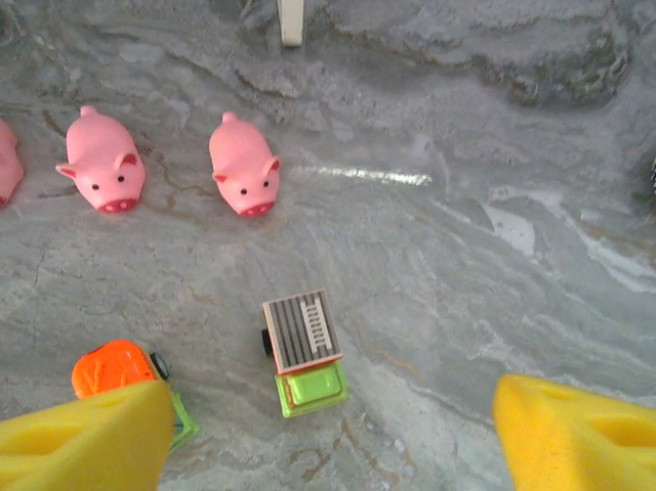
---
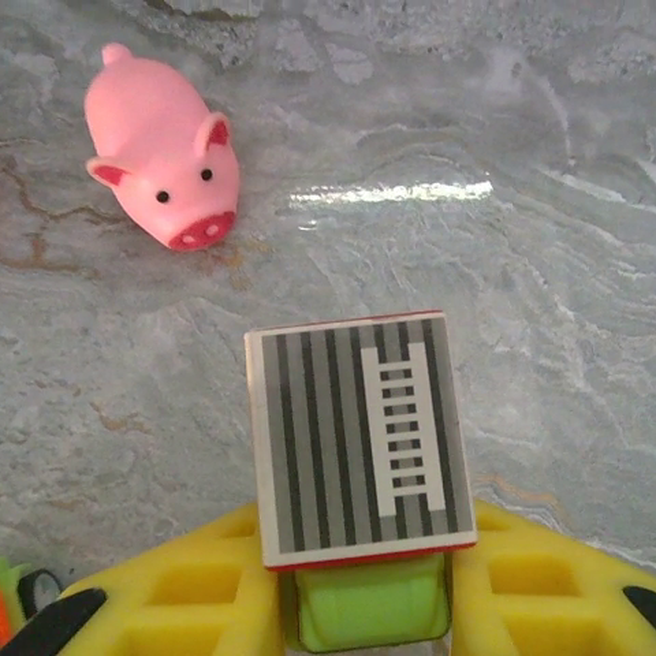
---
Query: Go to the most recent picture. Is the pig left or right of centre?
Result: Left.
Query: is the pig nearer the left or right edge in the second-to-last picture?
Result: Left.
